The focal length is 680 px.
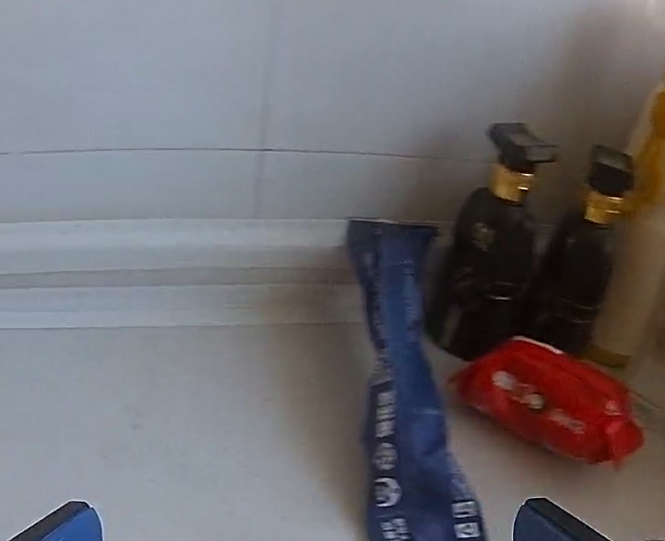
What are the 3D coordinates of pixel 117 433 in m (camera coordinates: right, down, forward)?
(-0.113, 0.084, 0.342)

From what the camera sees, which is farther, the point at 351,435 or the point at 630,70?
the point at 630,70

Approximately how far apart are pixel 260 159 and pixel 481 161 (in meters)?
0.148

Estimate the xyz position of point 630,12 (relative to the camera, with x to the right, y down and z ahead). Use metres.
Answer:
(0.199, -0.177, 0.408)

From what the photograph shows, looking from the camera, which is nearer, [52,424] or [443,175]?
[52,424]

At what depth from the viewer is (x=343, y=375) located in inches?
16.10

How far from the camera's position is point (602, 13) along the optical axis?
1.333 ft

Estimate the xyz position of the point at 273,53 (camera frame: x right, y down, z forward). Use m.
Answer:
(-0.034, -0.129, 0.392)

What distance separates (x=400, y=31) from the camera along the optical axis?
0.397 meters

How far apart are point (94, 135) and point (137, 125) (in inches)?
1.07

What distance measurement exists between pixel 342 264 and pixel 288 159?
0.081 metres

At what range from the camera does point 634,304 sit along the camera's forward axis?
42.3 cm

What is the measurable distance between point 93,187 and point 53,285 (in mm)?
73

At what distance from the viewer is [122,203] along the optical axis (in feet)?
1.389

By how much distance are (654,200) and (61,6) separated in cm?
36.9

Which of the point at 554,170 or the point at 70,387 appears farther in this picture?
the point at 554,170

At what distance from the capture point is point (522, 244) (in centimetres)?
40.9

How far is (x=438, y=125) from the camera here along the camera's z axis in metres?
0.435

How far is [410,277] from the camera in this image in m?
0.397

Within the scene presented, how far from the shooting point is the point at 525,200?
1.339 ft

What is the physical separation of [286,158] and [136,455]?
20.5 cm
